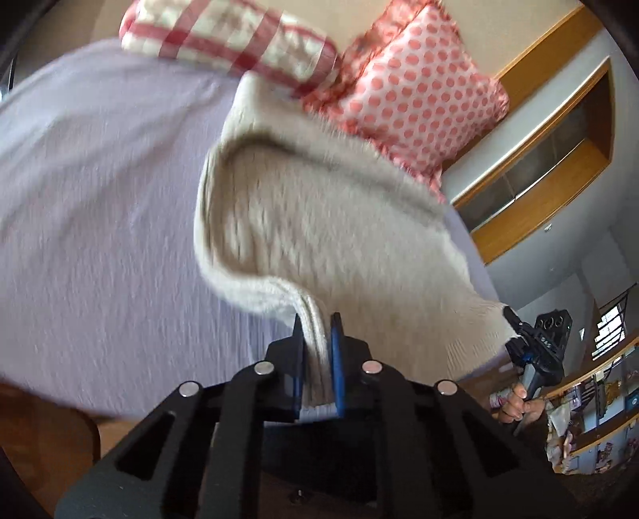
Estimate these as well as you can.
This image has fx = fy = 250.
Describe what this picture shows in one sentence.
A black gripper holds the edge of a cream knitted garment or cloth on a lilac-covered surface with a plaid pillow and a polka-dot pillow, while a hand at the right holds another black gripping device.

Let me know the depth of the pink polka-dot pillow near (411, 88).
41.5 cm

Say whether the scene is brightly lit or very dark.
Brightly lit

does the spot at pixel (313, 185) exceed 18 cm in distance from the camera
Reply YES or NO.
YES

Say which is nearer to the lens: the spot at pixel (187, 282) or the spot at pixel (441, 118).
The spot at pixel (187, 282)

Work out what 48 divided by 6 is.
8

